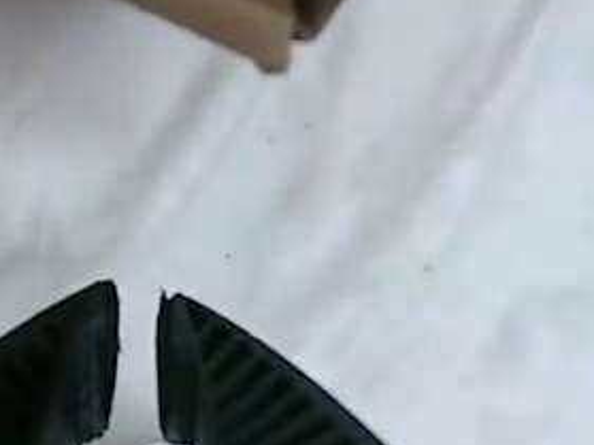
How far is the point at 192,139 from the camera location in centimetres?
14.3

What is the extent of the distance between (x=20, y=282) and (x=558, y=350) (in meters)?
0.089

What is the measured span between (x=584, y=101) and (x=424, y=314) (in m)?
0.041

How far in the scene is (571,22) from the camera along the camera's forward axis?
0.458 ft

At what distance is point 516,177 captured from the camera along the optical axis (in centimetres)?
15.0

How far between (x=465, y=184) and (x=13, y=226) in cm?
7.0

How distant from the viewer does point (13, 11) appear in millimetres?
133

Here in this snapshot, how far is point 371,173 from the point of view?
0.148 m

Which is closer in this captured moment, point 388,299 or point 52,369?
point 52,369

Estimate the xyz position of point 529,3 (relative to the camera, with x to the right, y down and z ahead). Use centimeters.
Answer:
(3.2, -3.0, 13.8)

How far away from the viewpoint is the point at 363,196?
14.9 cm

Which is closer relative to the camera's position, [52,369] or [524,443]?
[52,369]

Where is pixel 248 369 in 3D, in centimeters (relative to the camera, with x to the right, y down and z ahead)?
(-0.6, 1.8, 12.0)

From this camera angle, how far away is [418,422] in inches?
6.67

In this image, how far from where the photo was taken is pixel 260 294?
0.156m

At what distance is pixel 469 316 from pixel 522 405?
2.1 cm

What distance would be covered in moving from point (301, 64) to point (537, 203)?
4.3cm

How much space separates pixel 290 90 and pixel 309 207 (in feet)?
0.063

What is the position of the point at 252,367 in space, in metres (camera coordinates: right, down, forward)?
(-0.006, 0.018, 0.121)

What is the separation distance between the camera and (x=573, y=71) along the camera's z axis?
0.468 feet
